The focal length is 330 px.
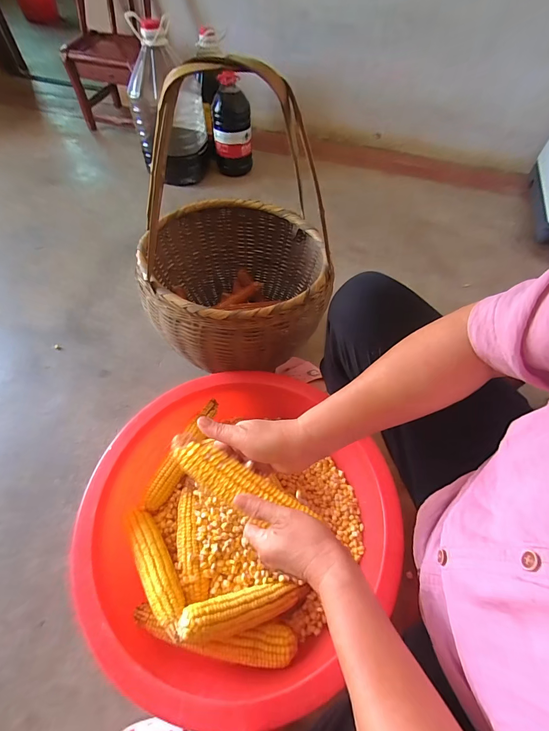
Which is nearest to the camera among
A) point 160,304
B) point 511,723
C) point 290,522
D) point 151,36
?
point 511,723

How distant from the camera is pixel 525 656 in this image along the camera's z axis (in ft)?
0.673

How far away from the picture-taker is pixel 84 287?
3.288 feet

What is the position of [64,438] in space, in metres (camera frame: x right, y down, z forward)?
(-0.475, 0.164, 0.743)

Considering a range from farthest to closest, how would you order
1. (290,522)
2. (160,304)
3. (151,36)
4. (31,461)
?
1. (151,36)
2. (31,461)
3. (160,304)
4. (290,522)

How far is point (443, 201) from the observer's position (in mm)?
1425

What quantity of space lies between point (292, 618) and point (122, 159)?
6.060 ft

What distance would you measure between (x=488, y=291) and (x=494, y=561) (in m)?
1.105

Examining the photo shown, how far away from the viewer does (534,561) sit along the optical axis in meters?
0.212

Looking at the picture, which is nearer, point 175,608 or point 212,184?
point 175,608

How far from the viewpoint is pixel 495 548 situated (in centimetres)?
24.4

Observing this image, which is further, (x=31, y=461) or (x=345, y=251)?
(x=345, y=251)

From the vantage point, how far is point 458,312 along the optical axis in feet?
1.083

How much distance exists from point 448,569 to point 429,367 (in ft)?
0.571

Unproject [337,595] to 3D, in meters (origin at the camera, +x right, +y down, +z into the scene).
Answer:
(0.052, 0.193, 0.275)

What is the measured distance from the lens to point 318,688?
421mm

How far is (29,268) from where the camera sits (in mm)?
1036

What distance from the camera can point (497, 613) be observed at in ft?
0.748

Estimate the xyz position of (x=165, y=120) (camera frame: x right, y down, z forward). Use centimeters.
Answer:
(-15.5, -35.0, 46.9)

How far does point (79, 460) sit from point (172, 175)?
111.0 cm

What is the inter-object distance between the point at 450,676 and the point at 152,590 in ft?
1.321

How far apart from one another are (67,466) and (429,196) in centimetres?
165.0

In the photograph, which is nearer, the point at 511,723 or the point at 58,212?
the point at 511,723
